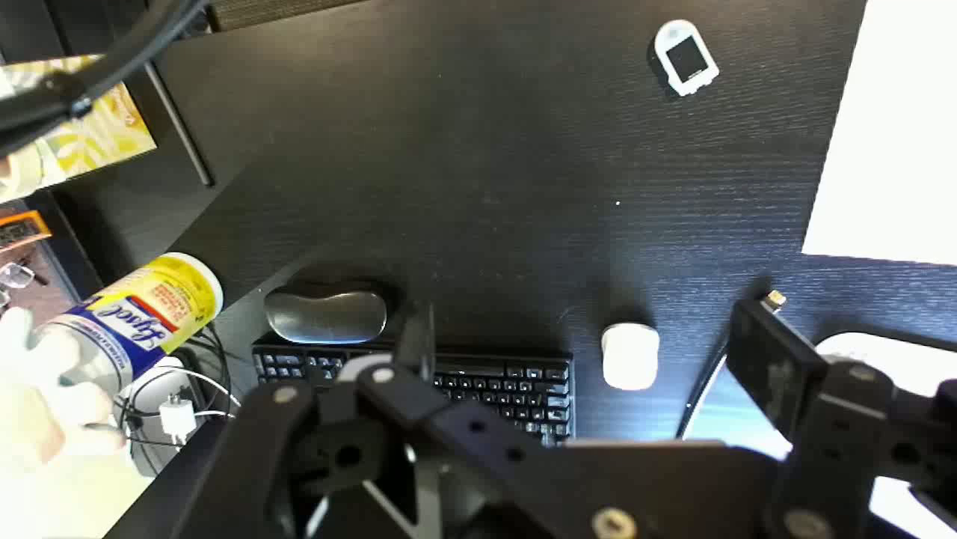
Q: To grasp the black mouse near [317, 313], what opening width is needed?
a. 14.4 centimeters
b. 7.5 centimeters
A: b
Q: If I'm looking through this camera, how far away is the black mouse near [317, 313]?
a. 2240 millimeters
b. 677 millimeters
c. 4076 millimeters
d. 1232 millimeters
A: b
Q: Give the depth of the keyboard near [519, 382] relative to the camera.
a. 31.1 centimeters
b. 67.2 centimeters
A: b
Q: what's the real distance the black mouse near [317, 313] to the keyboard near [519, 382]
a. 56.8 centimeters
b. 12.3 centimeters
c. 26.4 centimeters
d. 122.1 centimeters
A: c
